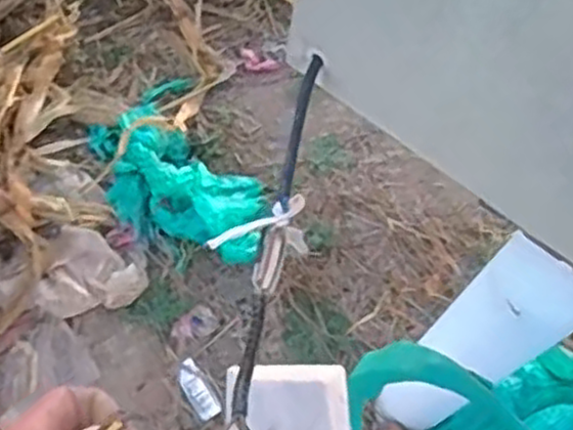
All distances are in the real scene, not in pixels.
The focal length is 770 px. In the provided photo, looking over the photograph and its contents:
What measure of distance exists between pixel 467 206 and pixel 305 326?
328 millimetres

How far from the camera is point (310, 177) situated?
1298 mm

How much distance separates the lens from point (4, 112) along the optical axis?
1276 millimetres

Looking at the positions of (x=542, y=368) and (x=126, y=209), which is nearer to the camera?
(x=542, y=368)

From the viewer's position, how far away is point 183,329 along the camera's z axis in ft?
3.96

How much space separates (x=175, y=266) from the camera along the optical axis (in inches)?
48.17

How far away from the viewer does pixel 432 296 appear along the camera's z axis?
1.22 m

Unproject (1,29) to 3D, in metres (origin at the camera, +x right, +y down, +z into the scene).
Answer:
(-0.510, -0.332, 1.360)

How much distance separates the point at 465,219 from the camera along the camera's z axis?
1.25 meters

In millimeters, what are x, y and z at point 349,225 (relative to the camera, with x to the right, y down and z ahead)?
(102, 17, 1250)

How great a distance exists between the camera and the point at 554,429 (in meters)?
1.07

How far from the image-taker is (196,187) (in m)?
1.23

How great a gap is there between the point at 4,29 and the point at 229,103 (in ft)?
1.39

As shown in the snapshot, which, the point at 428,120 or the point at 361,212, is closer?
the point at 428,120

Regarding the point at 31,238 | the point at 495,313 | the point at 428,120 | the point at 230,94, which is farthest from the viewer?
the point at 230,94

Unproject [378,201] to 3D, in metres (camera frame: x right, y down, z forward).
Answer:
(0.151, -0.023, 1.274)

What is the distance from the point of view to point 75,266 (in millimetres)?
1238

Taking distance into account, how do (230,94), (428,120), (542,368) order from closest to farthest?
(428,120), (542,368), (230,94)

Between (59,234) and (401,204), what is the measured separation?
1.843ft

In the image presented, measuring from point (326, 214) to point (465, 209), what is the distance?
22.4 centimetres

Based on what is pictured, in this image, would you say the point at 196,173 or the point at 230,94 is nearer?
the point at 196,173

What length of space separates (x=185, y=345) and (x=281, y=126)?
0.43 m

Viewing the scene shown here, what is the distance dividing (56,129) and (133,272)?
0.31 metres
